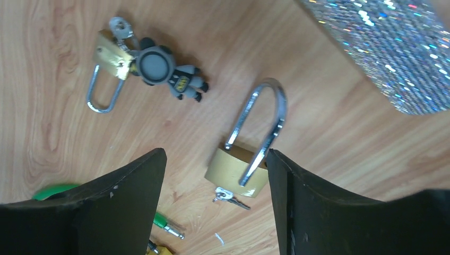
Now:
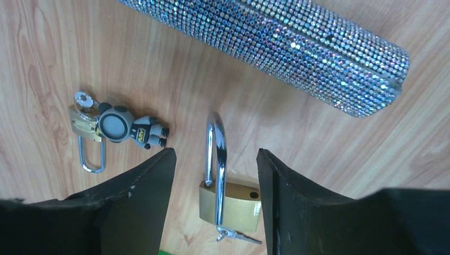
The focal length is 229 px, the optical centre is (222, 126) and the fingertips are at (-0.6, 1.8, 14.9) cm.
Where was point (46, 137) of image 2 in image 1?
[47, 60]
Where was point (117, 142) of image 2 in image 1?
[150, 84]
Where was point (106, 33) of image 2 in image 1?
out of view
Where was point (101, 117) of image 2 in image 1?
[142, 53]
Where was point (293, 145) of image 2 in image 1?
[322, 127]
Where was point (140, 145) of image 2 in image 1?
[173, 94]
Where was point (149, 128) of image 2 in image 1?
[191, 78]
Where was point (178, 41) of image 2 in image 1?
out of view
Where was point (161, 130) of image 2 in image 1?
[202, 83]
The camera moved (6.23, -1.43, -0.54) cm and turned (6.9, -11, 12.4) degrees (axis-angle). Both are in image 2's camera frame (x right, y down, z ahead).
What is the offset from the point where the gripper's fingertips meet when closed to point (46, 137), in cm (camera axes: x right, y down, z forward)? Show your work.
Same point in image 1: (47, 60)
Lens distortion: small
Without the rotation = (47, 60) rotated by (-6.9, 11, -12.4) degrees = (105, 124)
Disparity in x = 105 − 46 = 59 px
Pixels from centre = 105 − 222 = -117 px
Depth = (focal length × move right − pixels from centre × move ahead) / disparity = (229 × 6.23 − (-117) × (-0.54)) / 59 = (1426.67 − 63.18) / 59 = 1363.49 / 59 = 23.1 cm
Right of the camera ≈ -18.0 cm
Down from the camera ≈ 1.2 cm
From the fingertips = (right, down, depth) − fingertips = (-18.0, 1.2, 23.1) − (-0.6, 1.8, 14.9) = (-17.4, -0.6, 8.2) cm
If I closed now, would that point be between the fingertips? no
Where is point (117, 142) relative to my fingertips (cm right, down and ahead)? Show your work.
Same point in image 1: (150, 84)
Lens distortion: small
Without the rotation = (150, 84) rotated by (-6.9, 11, -12.4) degrees = (192, 124)
Disparity in x = 192 − 117 = 75 px
Pixels from centre = 192 − 222 = -30 px
Depth = (focal length × move right − pixels from centre × move ahead) / disparity = (229 × 6.23 − (-30) × (-0.54)) / 75 = (1426.67 − 16.2) / 75 = 1410.47 / 75 = 18.8 cm
Right of the camera = (x − centre x) × depth / focal length = (117 − 222) × 18.8 / 229 = -8.6 cm
Down from the camera = (y − centre y) × depth / focal length = (142 − 126) × 18.8 / 229 = 1.3 cm
From the fingertips = (right, down, depth) − fingertips = (-8.6, 1.3, 18.8) − (-0.6, 1.8, 14.9) = (-8.0, -0.5, 3.9) cm
If I closed now, would that point be between the fingertips? no
